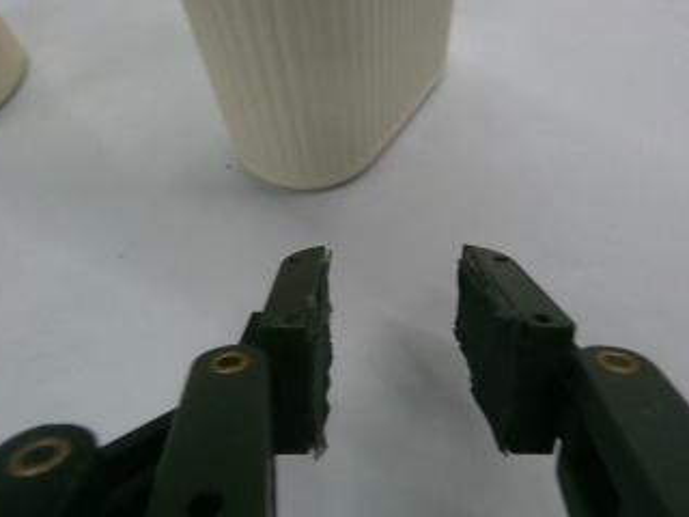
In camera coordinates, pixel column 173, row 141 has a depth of 0.173 meters.
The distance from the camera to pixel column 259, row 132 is 0.138 meters.
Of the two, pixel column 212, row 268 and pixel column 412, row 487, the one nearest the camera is pixel column 412, row 487.
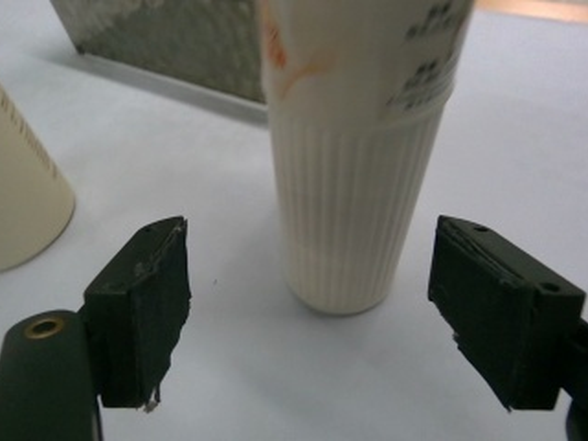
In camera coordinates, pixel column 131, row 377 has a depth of 0.069 meters.
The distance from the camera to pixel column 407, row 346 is 0.183 meters.
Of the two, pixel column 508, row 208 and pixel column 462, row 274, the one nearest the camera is pixel column 462, row 274.
